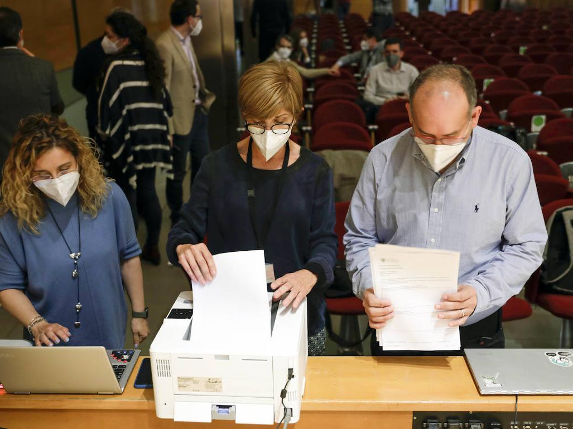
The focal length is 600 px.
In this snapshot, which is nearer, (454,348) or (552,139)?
(454,348)

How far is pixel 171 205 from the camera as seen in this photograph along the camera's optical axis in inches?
199

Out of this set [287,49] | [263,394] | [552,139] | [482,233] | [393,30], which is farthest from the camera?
[393,30]

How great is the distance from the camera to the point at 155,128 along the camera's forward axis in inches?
160

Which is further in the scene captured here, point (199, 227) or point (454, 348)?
point (199, 227)

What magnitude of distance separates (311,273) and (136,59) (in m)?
2.68

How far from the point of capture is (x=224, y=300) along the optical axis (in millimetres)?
1422

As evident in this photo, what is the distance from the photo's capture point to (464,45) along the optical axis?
12.3 metres

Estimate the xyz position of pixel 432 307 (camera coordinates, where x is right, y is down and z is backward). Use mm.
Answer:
(370, 236, -1516)

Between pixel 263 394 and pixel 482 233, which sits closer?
pixel 263 394

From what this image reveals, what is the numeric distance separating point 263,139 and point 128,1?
258 inches

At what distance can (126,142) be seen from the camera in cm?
405

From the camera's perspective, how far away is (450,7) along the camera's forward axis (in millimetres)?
23248

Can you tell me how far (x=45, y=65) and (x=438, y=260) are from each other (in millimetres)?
3006

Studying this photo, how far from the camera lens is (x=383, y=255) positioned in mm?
1438

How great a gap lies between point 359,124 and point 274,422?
14.5 feet

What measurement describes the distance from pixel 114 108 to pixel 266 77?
8.32 feet

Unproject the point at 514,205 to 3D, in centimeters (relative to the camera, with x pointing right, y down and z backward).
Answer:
(64, -3, -168)

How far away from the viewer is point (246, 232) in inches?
72.0

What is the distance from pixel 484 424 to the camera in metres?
1.57

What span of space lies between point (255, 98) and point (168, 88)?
317cm

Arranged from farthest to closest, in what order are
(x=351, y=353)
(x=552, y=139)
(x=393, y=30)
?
1. (x=393, y=30)
2. (x=552, y=139)
3. (x=351, y=353)

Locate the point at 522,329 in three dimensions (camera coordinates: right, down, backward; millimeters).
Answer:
(1414, 690, -3596)
